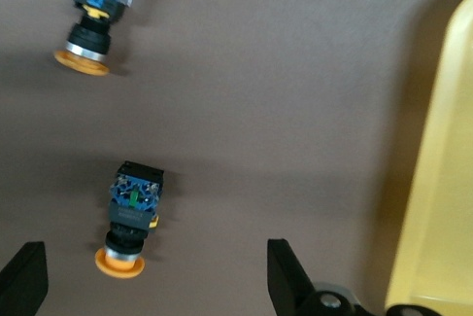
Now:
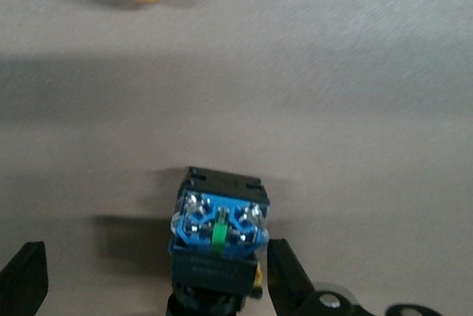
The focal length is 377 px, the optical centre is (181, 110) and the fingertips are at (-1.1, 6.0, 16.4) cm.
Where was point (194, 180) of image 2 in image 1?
[124, 168]
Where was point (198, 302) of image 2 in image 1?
[121, 232]
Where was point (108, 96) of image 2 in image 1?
[80, 117]
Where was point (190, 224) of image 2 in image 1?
[119, 190]
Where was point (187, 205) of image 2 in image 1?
[118, 181]
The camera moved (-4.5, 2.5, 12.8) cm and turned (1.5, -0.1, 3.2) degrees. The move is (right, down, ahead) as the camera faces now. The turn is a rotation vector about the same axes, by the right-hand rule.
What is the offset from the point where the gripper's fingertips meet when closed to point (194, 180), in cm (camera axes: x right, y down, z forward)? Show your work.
Same point in image 1: (124, 168)
Lens distortion: small
With the camera's turn undone = (124, 168) rotated by (-1.5, 0.1, -3.2) degrees = (128, 181)
Disparity in x = 128 - 194 = -66 px
Pixels from centre = 128 - 181 = -53 px
Depth = (focal length * move right - pixels from centre * move ahead) / disparity = (377 * (-4.5) - (-53) * 12.8) / (-66) = (-1696.5 - (-678.4)) / (-66) = -1018.1 / (-66) = 15.4 cm
Right of the camera = (x - centre x) * depth / focal length = (194 - 181) * 15.4 / 377 = 0.5 cm
Down from the camera = (y - centre y) * depth / focal length = (180 - 110) * 15.4 / 377 = 2.9 cm
From the fingertips = (right, down, depth) - fingertips = (0.5, 2.9, 15.4) - (-1.1, 6.0, 16.4) = (1.6, -3.1, -1.0) cm
Would closing now pinch that exact spot? no
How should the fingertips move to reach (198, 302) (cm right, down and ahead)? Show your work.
Same point in image 1: (121, 232)
Lens distortion: small
With the camera's turn undone = (121, 232) rotated by (-1.5, 0.1, -3.2) degrees = (128, 246)
Disparity in x = 128 - 198 = -70 px
Pixels from centre = 128 - 181 = -53 px
Depth = (focal length * move right - pixels from centre * move ahead) / disparity = (377 * (-4.5) - (-53) * 12.8) / (-70) = (-1696.5 - (-678.4)) / (-70) = -1018.1 / (-70) = 14.5 cm
Right of the camera = (x - centre x) * depth / focal length = (198 - 181) * 14.5 / 377 = 0.7 cm
Down from the camera = (y - centre y) * depth / focal length = (302 - 110) * 14.5 / 377 = 7.4 cm
From the fingertips = (right, down, depth) - fingertips = (0.7, 7.4, 14.5) - (-1.1, 6.0, 16.4) = (1.8, 1.4, -1.9) cm
Would closing now pinch that exact spot? maybe
